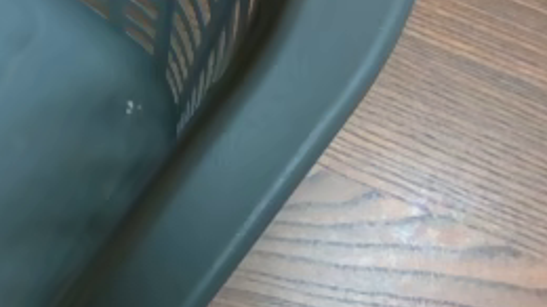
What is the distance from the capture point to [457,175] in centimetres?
38.9

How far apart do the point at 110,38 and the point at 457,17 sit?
19.7 centimetres

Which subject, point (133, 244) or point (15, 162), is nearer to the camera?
point (133, 244)

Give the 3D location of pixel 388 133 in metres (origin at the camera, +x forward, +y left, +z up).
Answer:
(0.388, -0.064, 0.011)

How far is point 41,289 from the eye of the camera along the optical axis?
1.138 ft

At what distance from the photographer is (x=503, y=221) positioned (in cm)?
38.8

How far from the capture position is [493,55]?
1.311ft

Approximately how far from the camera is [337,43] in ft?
0.279

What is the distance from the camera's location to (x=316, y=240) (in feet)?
1.234

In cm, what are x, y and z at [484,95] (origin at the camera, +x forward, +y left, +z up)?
(39.6, -12.0, 3.3)

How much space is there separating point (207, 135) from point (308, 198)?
298 millimetres

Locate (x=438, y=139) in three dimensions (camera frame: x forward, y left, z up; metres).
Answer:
(0.390, -0.093, 0.007)

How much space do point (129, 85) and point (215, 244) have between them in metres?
0.295

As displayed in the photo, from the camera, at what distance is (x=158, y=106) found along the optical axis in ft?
1.194

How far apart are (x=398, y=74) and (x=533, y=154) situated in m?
0.089

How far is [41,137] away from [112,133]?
3.8 centimetres

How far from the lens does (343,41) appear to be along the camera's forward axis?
0.280ft

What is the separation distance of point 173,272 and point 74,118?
29.7 cm

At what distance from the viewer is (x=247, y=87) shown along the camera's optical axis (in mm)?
84
